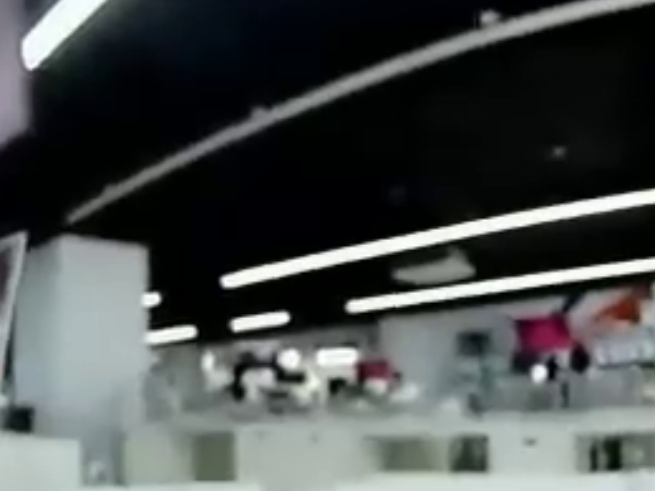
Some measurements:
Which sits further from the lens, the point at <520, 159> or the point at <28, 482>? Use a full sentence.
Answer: Comparing the point at <520, 159> and the point at <28, 482>, the more distant object is the point at <520, 159>.
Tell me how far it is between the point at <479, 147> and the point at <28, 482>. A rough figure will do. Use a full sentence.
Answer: Going straight from the point at <479, 147> to the point at <28, 482> covers 3.6 m.
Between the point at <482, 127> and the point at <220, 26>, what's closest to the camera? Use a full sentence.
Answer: Measured from the camera, the closer of the point at <482, 127> and the point at <220, 26> is the point at <220, 26>.
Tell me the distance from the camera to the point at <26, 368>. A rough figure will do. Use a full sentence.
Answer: From the viewpoint of this photo, the point at <26, 368> is 4.2 m away.
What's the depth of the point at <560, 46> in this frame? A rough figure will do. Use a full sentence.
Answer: The estimated depth of the point at <560, 46> from the camera is 2.8 m.
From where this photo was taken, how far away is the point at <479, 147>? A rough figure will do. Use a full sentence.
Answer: The distance between the camera and the point at <479, 147> comes out to 3.9 m.
